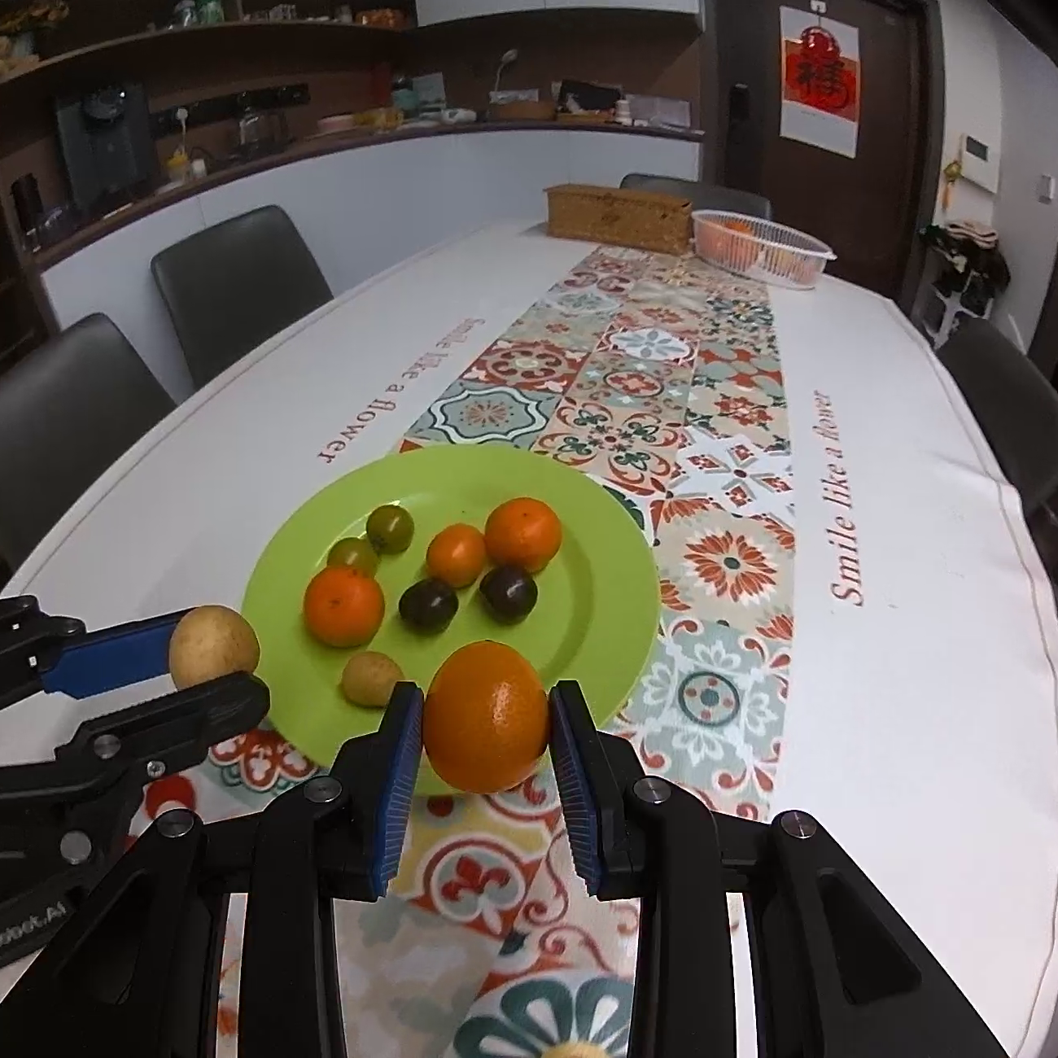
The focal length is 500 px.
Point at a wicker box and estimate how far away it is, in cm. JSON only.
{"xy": [580, 211], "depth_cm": 72.6}
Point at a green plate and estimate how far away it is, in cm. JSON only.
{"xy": [589, 630], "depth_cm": 23.8}
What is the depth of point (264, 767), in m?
0.21
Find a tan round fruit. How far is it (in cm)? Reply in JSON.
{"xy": [214, 640], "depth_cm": 11.9}
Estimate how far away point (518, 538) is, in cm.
25.3
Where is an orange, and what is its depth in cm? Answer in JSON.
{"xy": [485, 703], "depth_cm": 11.0}
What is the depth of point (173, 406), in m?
0.74
